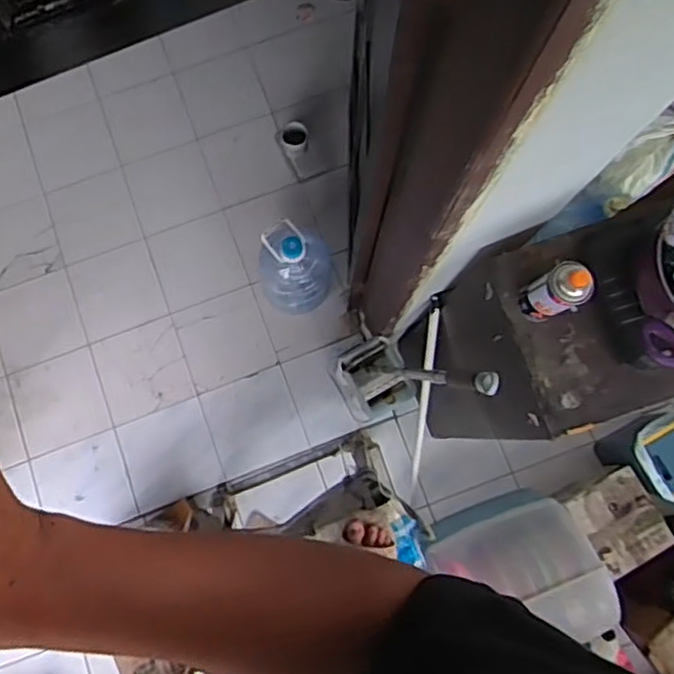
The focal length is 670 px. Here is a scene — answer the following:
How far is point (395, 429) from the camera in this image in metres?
2.28

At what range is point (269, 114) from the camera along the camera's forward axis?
2.29 metres

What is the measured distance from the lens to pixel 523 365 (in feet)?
4.03

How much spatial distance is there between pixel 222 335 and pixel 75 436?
0.58 meters

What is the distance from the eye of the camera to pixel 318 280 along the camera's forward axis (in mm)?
2072

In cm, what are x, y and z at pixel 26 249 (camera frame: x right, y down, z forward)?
(-106.8, -29.9, 222.1)

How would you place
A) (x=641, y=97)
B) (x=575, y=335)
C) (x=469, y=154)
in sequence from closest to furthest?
(x=469, y=154), (x=641, y=97), (x=575, y=335)

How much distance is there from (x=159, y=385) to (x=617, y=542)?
159.0 cm

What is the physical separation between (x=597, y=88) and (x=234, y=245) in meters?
1.43

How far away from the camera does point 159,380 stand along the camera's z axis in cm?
221.6

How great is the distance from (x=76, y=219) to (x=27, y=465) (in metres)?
0.83

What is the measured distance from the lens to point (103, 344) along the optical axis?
2198 mm

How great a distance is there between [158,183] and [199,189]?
150mm

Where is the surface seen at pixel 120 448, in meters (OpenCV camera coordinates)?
(-0.709, 0.363, 2.189)

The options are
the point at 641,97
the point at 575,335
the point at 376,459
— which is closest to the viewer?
the point at 641,97

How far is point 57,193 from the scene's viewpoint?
224.0 cm

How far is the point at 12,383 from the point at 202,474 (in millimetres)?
700

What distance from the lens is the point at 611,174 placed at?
2057 millimetres

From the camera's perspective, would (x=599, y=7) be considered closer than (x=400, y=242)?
Yes

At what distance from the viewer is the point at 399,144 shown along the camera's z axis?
939mm

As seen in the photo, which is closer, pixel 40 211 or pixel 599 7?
pixel 599 7

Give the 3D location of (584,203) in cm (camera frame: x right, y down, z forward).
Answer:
(73.1, -39.6, 198.3)

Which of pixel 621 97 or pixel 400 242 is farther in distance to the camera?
pixel 400 242
